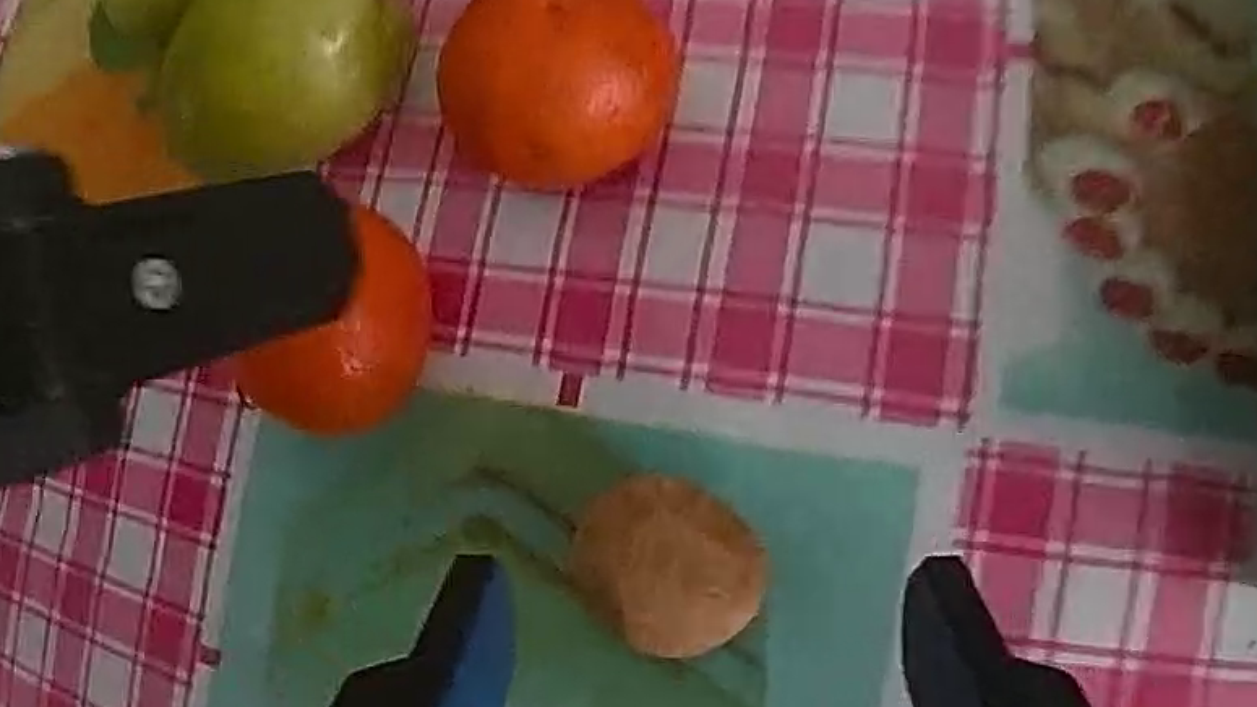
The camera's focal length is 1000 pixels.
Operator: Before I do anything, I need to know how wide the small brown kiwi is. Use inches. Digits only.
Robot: 1.1
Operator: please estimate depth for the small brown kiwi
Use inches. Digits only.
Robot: 5.2
